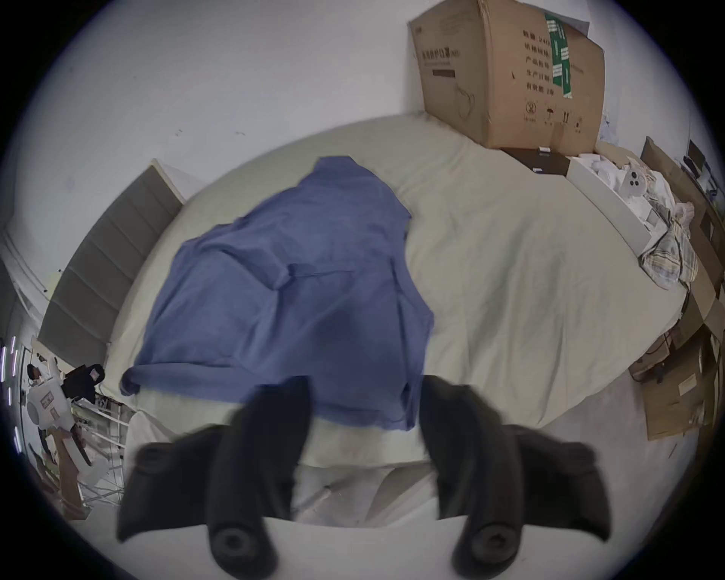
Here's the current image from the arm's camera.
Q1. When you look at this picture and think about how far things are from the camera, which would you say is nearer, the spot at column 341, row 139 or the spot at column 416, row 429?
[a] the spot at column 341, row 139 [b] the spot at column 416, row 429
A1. b

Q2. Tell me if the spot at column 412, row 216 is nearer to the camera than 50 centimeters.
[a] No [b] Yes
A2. b

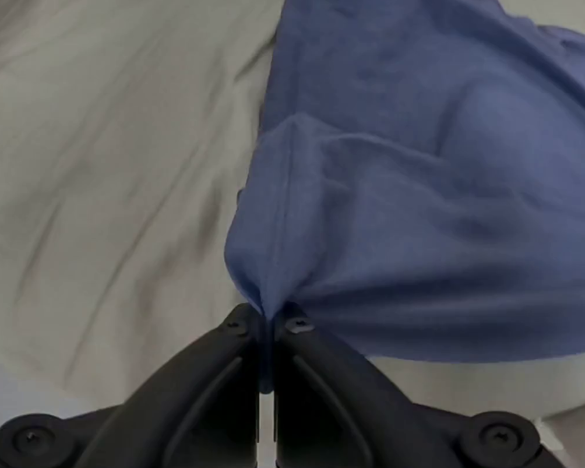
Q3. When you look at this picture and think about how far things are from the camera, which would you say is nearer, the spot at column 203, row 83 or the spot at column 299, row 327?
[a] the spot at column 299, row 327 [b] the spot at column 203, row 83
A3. a

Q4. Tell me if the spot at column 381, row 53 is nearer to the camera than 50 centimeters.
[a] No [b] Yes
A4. b

